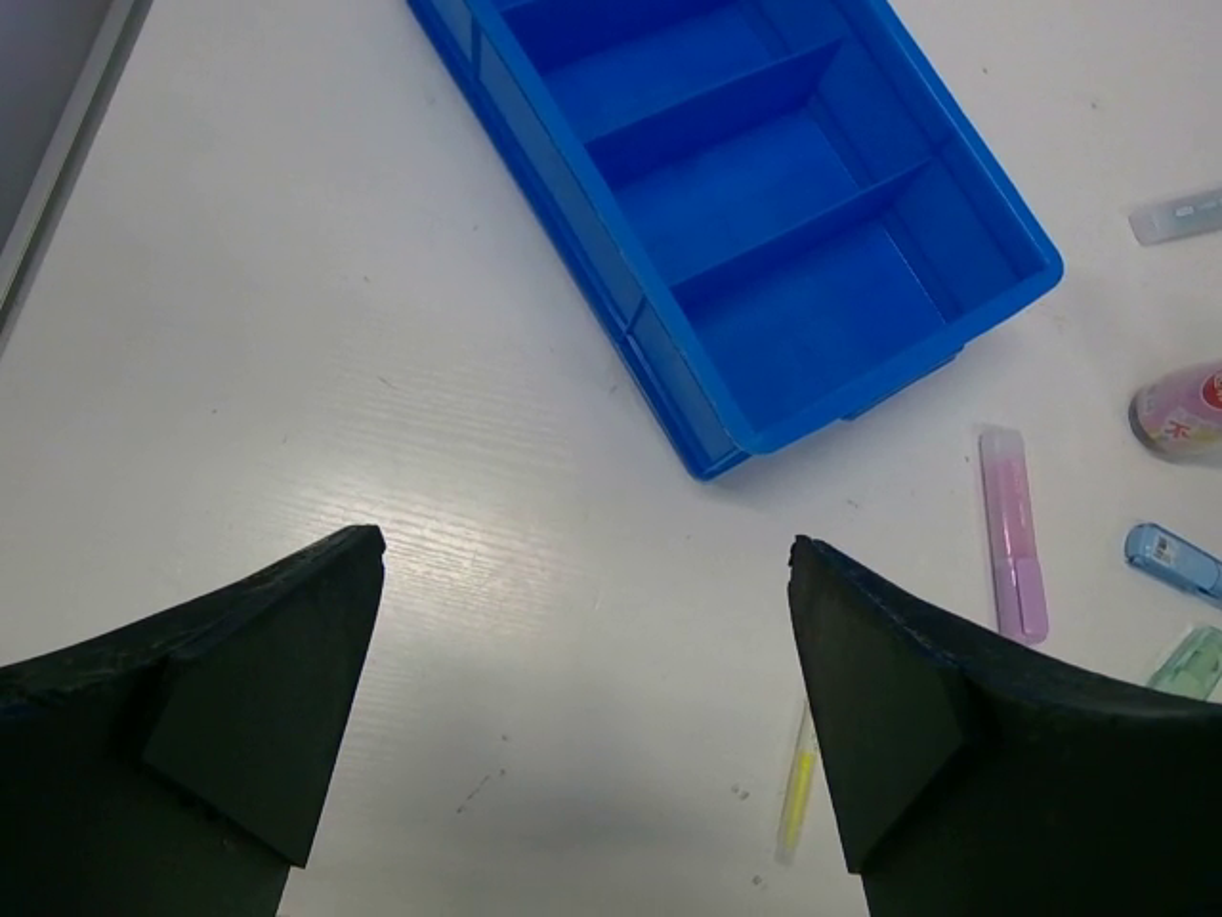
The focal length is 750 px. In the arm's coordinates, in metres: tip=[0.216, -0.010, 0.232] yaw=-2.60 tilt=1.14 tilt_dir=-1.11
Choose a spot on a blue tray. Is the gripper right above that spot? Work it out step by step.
Blue tray: at (774, 205)
Where the gripper would land: (513, 613)
Error right in the picture ≈ 0.139 m
Error up in the picture ≈ 0.234 m
Picture right, in the arm's axes = (cos(yaw), sin(yaw)) = (cos(-2.60), sin(-2.60)) = (-0.857, -0.516)
Picture up, in the arm's axes = (-sin(yaw), cos(yaw)) = (0.516, -0.857)
Move = error right · picture right + error up · picture up = 0.139 · (-0.857, -0.516) + 0.234 · (0.516, -0.857) = (0.002, -0.272) m
Target = tip + move = (0.216, -0.010) + (0.002, -0.272) = (0.218, -0.282) m
Distance to move = √(0.002² + (-0.272)²) = 0.272 m
Lined up (within 0.02 m)? 0.272 ≥ 0.02, so no
